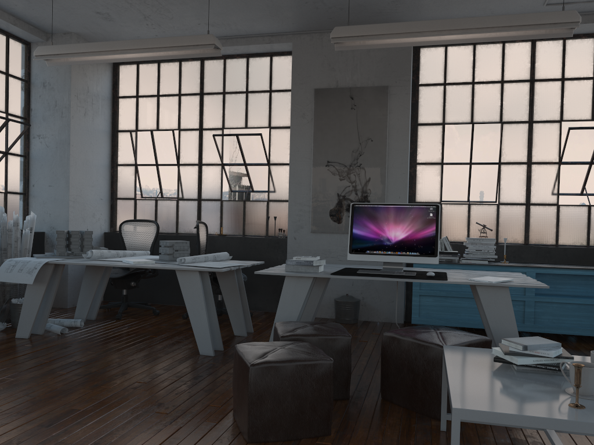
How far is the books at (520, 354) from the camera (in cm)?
230.3
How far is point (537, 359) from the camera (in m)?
2.29
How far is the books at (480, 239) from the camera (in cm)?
545.9
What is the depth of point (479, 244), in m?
5.48
